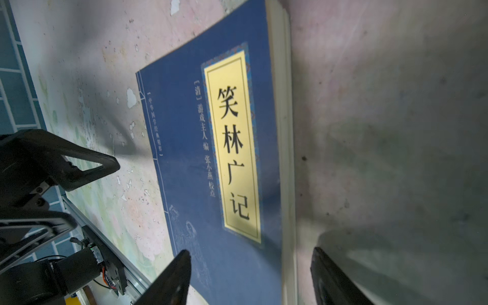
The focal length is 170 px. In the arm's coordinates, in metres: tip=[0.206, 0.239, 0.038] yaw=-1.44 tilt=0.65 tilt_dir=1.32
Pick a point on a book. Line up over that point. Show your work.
Book: pixel (216, 90)
Going straight down, the gripper lands at: (254, 249)
Offset right in the image ≈ -0.023 m
Offset up in the image ≈ 0.084 m
Image right, in the arm's axes = (cos(yaw), sin(yaw)) = (cos(-1.44), sin(-1.44)) = (0.130, -0.991)
Image up, in the arm's axes = (-sin(yaw), cos(yaw)) = (0.991, 0.130)
Move = offset right × image right + offset up × image up = -0.023 × (0.130, -0.991) + 0.084 × (0.991, 0.130) = (0.080, 0.034) m
Goal = tip + move = (0.206, 0.239) + (0.080, 0.034) = (0.286, 0.273) m
Length of the move = √(0.080² + 0.034²) = 0.087 m
Already lined up (within 0.02 m)? 0.087 ≥ 0.02, so no
